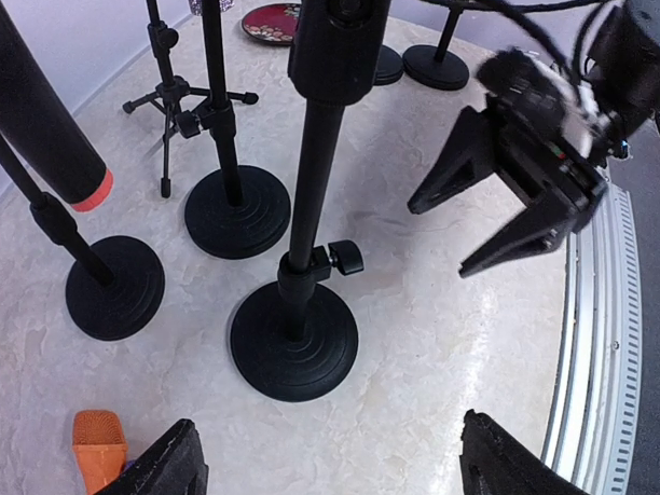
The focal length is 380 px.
The range from the camera to the spot at pixel (499, 475) is 69 millimetres.
In this image, the depth of the spot at pixel (70, 105) is roughly 468 millimetres.
The spot at pixel (154, 275) appears at a camera distance of 340 millimetres.
The depth of the spot at pixel (601, 408) is 312 millimetres.
The spot at pixel (319, 376) sits 307 millimetres from the camera.
